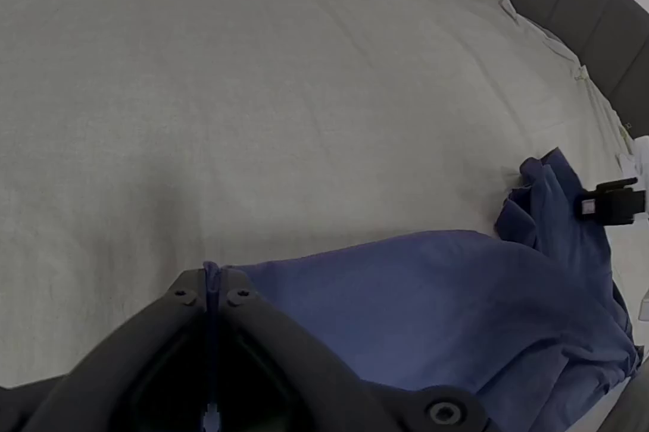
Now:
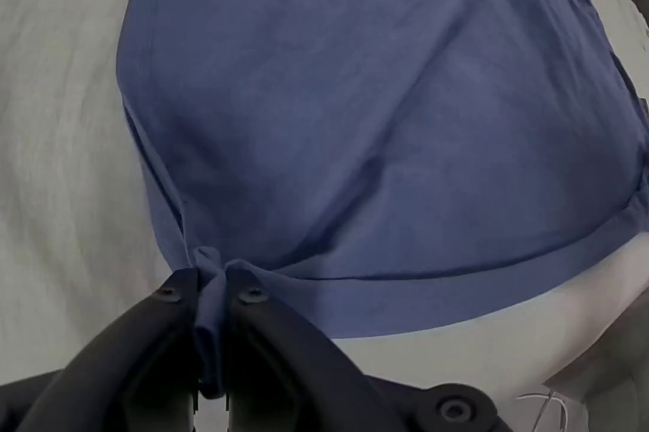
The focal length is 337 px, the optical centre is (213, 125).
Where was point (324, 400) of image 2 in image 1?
on the gripper
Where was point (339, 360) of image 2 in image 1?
on the gripper
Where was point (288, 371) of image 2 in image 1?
on the gripper
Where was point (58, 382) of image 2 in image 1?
on the gripper
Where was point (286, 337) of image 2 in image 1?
on the gripper
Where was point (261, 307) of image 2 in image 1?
on the gripper
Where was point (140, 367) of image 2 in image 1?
on the gripper
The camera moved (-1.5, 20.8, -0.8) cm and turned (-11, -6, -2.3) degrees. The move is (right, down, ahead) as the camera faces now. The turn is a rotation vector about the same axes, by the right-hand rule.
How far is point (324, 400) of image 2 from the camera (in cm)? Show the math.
In image 1: it moves with the camera, so can't triangulate
Depth ≈ 4.7 cm
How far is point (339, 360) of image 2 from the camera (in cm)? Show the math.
In image 1: it moves with the camera, so can't triangulate
Depth ≈ 5.9 cm
